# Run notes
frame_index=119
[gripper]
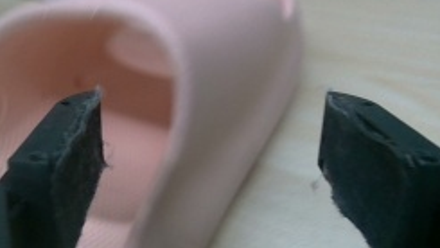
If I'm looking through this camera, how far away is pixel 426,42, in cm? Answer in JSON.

{"answer_cm": 22.2}

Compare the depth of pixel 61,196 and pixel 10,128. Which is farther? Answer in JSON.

{"answer": "pixel 10,128"}

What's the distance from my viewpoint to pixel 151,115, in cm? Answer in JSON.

{"answer_cm": 17.8}

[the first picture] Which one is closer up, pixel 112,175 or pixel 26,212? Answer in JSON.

{"answer": "pixel 26,212"}

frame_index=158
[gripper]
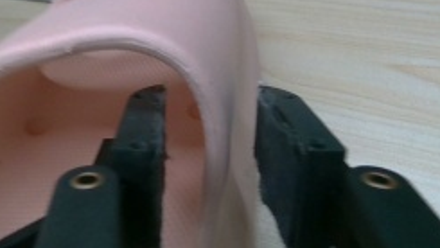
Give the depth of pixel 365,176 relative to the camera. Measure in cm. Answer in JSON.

{"answer_cm": 7.1}

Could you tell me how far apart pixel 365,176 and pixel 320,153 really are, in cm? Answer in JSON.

{"answer_cm": 0.8}

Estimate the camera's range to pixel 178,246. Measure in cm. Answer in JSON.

{"answer_cm": 11.6}

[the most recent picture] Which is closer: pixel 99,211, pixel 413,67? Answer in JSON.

{"answer": "pixel 99,211"}

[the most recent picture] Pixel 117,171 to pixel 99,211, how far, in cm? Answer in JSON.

{"answer_cm": 1.2}

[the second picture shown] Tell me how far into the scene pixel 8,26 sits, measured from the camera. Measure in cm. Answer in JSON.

{"answer_cm": 22.0}

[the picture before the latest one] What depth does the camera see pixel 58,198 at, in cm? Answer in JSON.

{"answer_cm": 6.5}

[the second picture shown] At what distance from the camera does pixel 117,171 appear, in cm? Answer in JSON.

{"answer_cm": 7.1}

